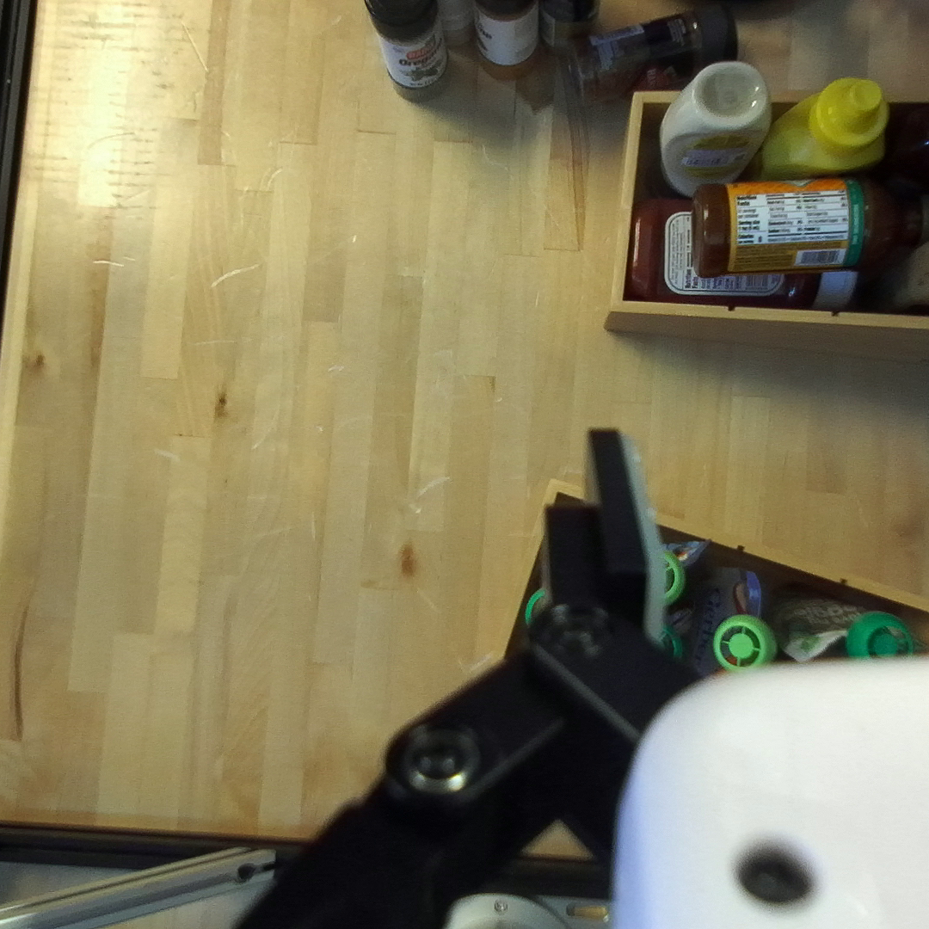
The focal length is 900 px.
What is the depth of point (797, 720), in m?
0.086
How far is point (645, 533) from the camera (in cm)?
13.3
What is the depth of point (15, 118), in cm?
64.8
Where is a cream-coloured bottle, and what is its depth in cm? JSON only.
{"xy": [714, 127], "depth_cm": 50.3}
